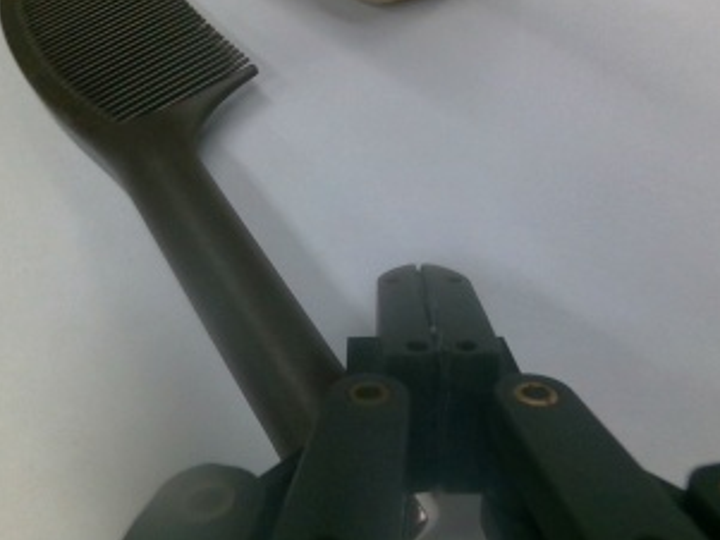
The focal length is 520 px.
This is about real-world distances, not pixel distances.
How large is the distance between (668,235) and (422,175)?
0.057 meters

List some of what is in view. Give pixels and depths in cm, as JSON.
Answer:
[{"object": "comb", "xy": [190, 230], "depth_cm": 10.0}]

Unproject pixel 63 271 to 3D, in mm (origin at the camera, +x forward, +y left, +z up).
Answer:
(132, 75, 0)

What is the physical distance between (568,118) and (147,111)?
4.02 inches

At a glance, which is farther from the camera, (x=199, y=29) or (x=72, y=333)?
(x=199, y=29)

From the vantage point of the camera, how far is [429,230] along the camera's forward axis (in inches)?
4.79

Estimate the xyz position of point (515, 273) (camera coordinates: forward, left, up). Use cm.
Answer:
(11.5, -3.5, -0.1)

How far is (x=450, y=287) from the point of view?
92 millimetres

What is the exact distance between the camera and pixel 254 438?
10.8 centimetres

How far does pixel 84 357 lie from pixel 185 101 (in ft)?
0.214

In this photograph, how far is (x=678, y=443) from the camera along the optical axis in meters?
0.097

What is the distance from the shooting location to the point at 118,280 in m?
0.129

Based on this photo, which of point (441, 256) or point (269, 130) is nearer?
point (441, 256)

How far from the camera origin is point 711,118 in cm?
12.2

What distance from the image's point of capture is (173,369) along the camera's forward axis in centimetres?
11.8

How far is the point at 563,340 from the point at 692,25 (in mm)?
93

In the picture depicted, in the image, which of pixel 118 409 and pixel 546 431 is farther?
pixel 118 409

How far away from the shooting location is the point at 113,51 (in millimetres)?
141
